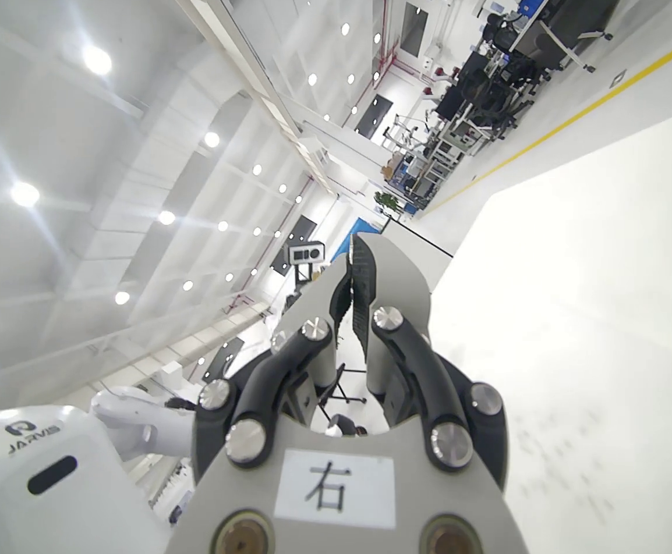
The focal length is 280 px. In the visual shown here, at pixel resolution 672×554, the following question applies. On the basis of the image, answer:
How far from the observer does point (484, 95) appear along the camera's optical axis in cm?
388.1

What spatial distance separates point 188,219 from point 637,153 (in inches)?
192.83

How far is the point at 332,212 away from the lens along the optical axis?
6.72 m

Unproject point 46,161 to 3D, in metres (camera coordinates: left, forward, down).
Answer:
(2.752, 2.365, -1.080)

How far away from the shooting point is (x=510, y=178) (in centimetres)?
280.8

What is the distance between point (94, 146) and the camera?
8.659 ft

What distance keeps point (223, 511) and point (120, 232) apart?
432.8cm

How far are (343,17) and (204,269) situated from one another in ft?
17.10

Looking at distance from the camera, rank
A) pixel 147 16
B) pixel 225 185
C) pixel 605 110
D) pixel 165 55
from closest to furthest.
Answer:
pixel 605 110, pixel 147 16, pixel 165 55, pixel 225 185

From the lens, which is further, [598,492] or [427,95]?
[427,95]

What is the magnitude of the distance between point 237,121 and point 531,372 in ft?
15.61

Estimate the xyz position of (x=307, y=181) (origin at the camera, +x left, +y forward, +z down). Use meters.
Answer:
(0.676, 6.736, -2.382)

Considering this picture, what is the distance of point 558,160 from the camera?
2.04 m

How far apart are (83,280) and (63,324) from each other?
0.69 meters

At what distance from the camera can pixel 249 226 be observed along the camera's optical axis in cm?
586.4

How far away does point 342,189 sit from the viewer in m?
6.68

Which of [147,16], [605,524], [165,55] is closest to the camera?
[605,524]

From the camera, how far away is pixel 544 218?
41.8 cm

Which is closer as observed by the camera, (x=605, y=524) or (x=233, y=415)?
(x=233, y=415)

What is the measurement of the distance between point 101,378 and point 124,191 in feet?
10.90

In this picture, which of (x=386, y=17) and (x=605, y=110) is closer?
(x=605, y=110)

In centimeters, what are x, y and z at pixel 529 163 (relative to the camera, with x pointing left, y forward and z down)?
(-190.5, 255.6, -111.1)

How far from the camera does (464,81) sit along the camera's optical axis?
399.7 cm
